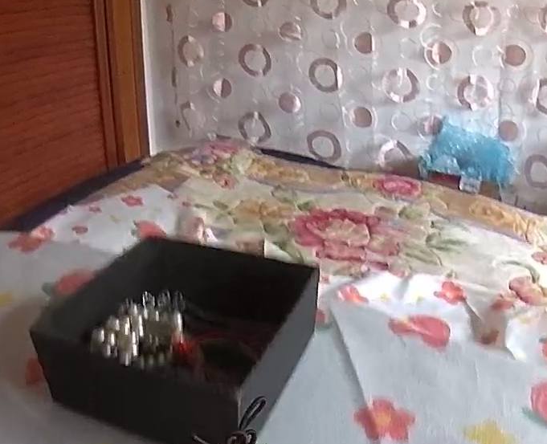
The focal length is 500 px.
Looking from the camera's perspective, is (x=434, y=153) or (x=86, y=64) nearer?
(x=86, y=64)

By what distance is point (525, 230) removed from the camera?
1.201m

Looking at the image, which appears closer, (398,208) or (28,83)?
(28,83)

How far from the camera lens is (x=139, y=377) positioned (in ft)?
0.728

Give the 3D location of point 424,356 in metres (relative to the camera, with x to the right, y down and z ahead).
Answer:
(0.106, 0.087, 0.321)

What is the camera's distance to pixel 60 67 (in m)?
1.182

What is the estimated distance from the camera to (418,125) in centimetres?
203.3

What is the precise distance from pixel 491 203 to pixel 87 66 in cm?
117.2

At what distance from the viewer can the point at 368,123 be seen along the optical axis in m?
2.100

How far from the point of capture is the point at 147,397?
22.7 cm

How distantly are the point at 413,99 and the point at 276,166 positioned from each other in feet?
2.786

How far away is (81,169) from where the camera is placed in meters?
1.321

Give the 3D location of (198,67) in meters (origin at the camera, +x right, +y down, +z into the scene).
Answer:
(-0.331, -0.746, 2.267)

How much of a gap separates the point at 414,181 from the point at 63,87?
3.270 feet

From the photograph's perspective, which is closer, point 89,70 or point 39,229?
point 39,229

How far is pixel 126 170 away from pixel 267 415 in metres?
1.196

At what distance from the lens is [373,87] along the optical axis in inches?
80.00
